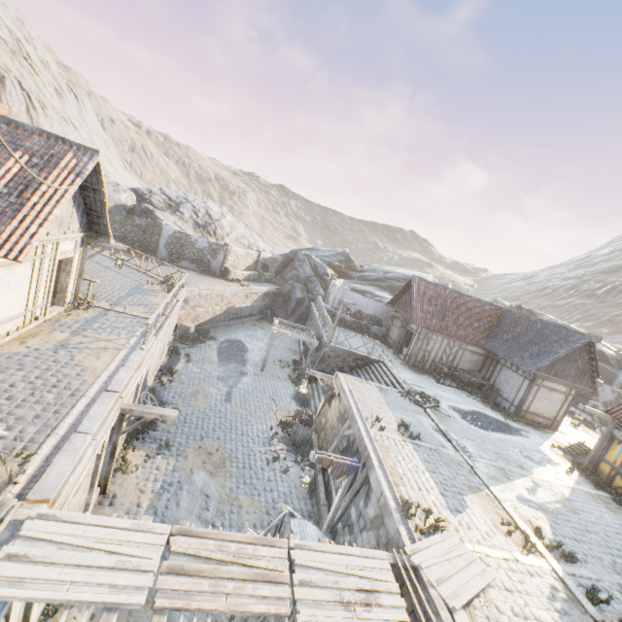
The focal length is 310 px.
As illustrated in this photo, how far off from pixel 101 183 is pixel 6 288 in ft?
14.0

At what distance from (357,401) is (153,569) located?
9512 millimetres

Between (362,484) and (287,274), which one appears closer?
(362,484)

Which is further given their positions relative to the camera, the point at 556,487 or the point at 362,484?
the point at 556,487

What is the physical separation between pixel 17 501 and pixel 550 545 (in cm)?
1215

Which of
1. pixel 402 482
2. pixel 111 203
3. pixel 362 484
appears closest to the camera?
pixel 402 482

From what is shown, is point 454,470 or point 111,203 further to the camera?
point 111,203

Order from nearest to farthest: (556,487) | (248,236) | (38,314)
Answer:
(38,314), (556,487), (248,236)

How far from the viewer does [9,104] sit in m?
40.3

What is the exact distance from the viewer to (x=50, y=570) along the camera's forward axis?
421 cm

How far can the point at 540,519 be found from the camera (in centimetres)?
966

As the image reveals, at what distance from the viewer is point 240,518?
995cm

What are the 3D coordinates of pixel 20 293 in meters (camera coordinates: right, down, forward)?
(-8.59, -0.50, 9.21)

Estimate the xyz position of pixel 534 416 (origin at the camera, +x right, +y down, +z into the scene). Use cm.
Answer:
(1329, 628, 1853)

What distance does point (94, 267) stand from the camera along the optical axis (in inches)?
744

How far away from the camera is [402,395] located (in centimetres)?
1577

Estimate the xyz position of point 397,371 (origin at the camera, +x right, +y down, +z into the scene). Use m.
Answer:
(5.49, 3.83, 19.62)

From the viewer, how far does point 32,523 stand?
4684 mm

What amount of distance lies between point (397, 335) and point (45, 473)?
22.4 metres

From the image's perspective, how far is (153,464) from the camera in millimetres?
10789

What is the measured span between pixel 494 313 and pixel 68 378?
25.7m

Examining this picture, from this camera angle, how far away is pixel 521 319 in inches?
861

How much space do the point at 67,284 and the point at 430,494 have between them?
48.0 feet
